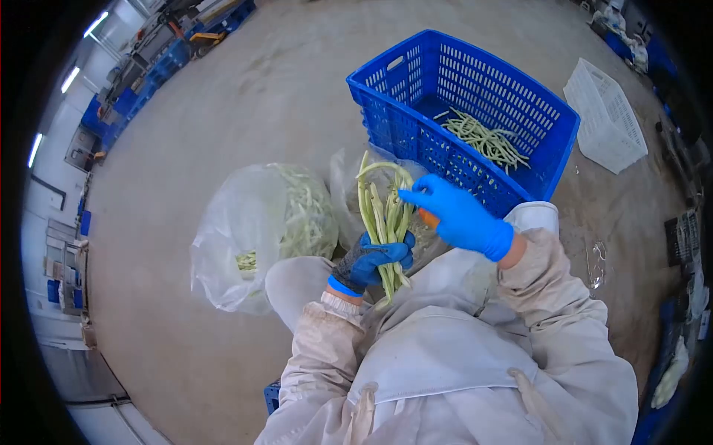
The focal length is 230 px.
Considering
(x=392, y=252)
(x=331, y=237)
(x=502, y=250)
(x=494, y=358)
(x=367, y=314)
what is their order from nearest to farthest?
(x=494, y=358) < (x=502, y=250) < (x=392, y=252) < (x=367, y=314) < (x=331, y=237)

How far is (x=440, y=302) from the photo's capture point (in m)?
0.463

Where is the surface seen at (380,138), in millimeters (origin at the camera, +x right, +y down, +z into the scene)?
(34, -377, 841)

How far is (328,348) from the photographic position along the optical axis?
12.23 inches

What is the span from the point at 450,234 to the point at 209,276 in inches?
24.30

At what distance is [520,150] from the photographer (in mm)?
853

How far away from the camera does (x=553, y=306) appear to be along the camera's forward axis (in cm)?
22.0

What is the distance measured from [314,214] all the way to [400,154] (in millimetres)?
408

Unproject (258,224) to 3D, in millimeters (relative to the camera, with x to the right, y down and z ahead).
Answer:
(-234, -22, 431)

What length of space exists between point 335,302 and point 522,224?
0.385 metres

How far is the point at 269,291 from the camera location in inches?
16.79

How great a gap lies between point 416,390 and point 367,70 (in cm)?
82.6

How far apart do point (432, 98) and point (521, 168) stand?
57.1 cm

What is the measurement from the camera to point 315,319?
0.337 metres

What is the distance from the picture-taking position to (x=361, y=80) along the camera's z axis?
0.627 metres

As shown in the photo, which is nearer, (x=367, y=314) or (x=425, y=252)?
(x=367, y=314)

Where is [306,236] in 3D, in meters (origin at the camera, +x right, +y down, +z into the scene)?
(-0.195, 0.005, 0.663)

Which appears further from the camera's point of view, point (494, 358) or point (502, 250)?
point (502, 250)

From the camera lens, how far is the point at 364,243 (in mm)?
357

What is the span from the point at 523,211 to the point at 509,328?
0.235 m

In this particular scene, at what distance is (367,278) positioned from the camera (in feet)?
1.183

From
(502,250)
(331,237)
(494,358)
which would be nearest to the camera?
(494,358)

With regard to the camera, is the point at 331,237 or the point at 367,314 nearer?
the point at 367,314
